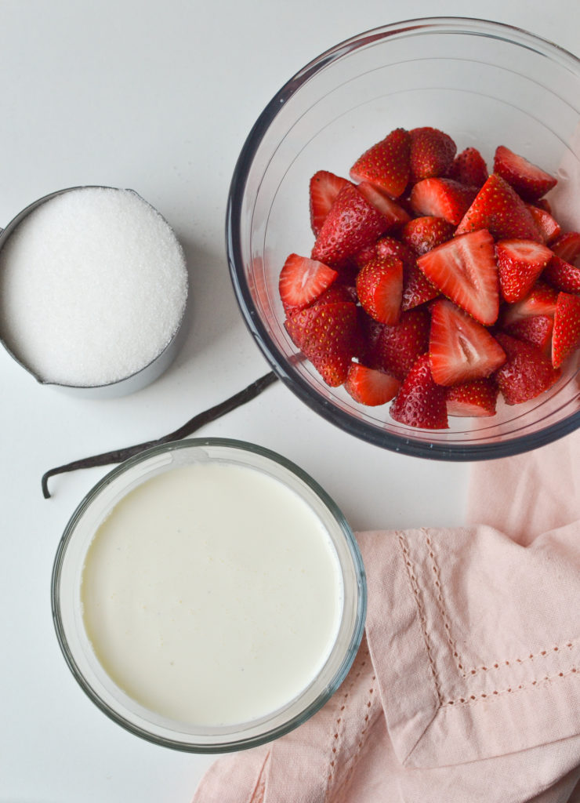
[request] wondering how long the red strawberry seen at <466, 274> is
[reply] 1.5 inches
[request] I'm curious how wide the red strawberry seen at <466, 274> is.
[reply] 1.0 inches
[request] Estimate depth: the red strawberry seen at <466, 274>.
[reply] 18.4 inches
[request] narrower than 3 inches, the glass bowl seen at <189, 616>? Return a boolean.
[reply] false
